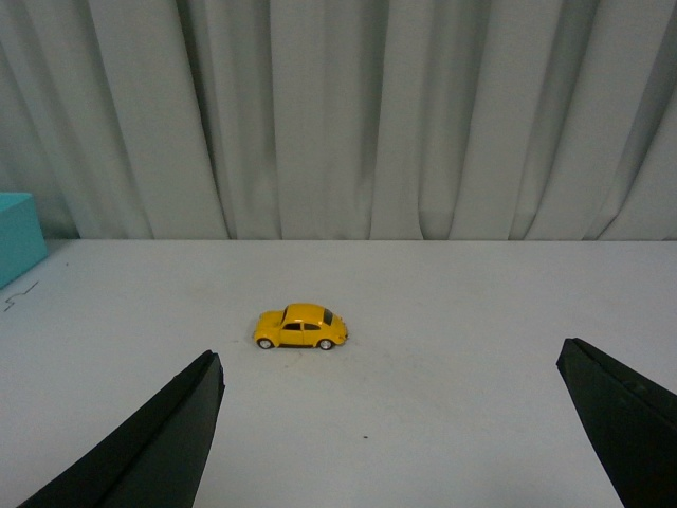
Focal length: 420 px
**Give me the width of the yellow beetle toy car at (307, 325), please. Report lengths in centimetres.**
4.6 centimetres

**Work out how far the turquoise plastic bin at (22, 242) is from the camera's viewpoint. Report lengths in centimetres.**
59.2 centimetres

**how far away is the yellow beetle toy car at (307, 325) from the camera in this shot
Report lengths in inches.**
17.2 inches

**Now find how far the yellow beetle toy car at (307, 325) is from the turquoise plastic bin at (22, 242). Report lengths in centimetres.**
45.4 centimetres

